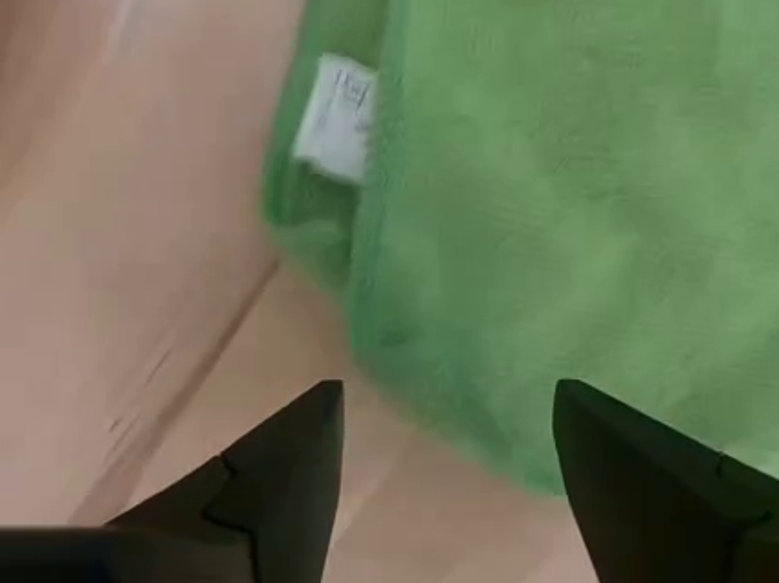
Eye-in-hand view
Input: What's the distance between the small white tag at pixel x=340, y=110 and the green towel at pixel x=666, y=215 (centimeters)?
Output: About 7.5 cm
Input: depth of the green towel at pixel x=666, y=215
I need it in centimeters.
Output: About 13.3 cm
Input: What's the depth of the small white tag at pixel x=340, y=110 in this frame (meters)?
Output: About 0.119 m
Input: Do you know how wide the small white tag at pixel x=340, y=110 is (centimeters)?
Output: About 1.3 cm
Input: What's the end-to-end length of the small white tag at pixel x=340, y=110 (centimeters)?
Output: About 2.2 cm
